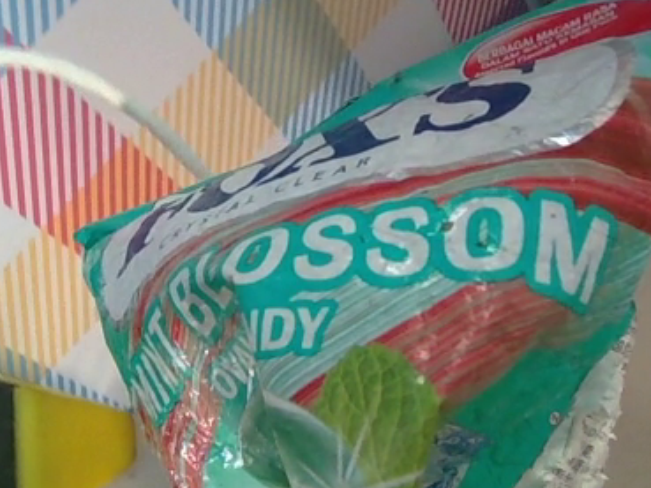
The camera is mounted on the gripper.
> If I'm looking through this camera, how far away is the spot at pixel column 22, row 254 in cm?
roughly 49.5 cm
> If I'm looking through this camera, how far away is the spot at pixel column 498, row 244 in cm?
roughly 7.1 cm
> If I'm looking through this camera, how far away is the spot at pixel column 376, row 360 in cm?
roughly 6.8 cm
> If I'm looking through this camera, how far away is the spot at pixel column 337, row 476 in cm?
roughly 6.5 cm
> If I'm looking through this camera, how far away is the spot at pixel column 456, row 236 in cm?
roughly 7.2 cm
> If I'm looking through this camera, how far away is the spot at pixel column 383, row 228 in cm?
roughly 7.7 cm
